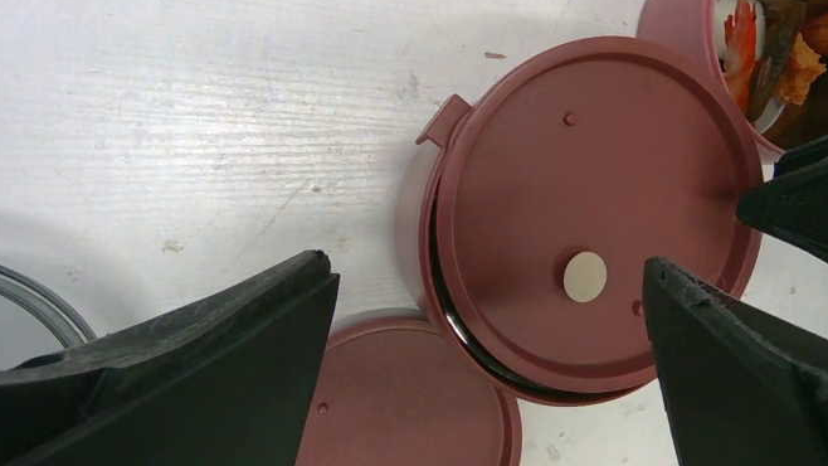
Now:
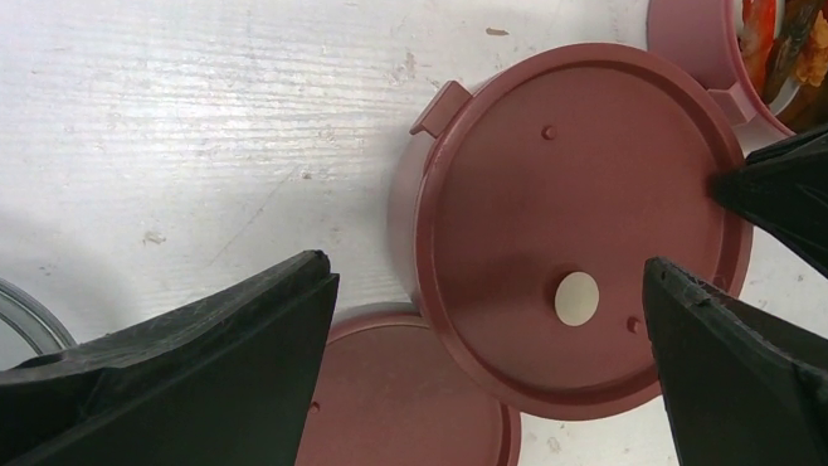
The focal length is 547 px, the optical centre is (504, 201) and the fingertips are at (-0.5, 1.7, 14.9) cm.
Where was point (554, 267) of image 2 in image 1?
[565, 248]
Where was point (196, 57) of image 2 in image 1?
[216, 79]
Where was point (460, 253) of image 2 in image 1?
[476, 238]
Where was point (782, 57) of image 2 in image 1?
[763, 77]
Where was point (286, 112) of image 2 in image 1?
[298, 130]
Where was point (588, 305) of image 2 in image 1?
[596, 283]
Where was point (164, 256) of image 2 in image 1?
[181, 263]
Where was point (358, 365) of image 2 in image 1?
[364, 368]
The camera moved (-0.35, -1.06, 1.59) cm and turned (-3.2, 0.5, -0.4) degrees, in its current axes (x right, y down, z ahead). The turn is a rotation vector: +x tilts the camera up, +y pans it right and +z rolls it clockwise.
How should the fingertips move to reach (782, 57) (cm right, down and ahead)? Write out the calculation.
Same point in image 1: (763, 77)
Lens distortion: small
With the camera's turn undone = (763, 77) rotated by (3.2, -0.5, 0.4) degrees = (762, 47)
Disparity in x = 762 - 782 = -20 px
Pixels from centre = 762 - 504 = 258 px
Depth = (focal length * move right - pixels from centre * move ahead) / disparity = (547 * (-0.35) - 258 * 1.59) / (-20) = (-191.45 - 410.22) / (-20) = -601.67 / (-20) = 30.1 cm
Right of the camera ≈ 15.5 cm
Down from the camera ≈ -8.0 cm
From the fingertips = (right, down, depth) - fingertips = (15.5, -8.0, 30.1) - (-0.5, 1.7, 14.9) = (16.0, -9.7, 15.2) cm
Between the fingers? no
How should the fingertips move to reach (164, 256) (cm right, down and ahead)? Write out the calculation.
Same point in image 1: (181, 263)
Lens distortion: small
With the camera's turn undone = (181, 263) rotated by (3.2, -0.5, 0.4) degrees = (176, 230)
Disparity in y = 230 - 256 = -26 px
Pixels from centre = 230 - 201 = 29 px
Depth = (focal length * move down - pixels from centre * move ahead) / disparity = (547 * (-1.06) - 29 * 1.59) / (-26) = (-579.82 - 46.11) / (-26) = -625.93 / (-26) = 24.1 cm
Right of the camera ≈ -15.2 cm
Down from the camera ≈ 2.4 cm
From the fingertips = (right, down, depth) - fingertips = (-15.2, 2.4, 24.1) - (-0.5, 1.7, 14.9) = (-14.7, 0.7, 9.2) cm
Between the fingers? no
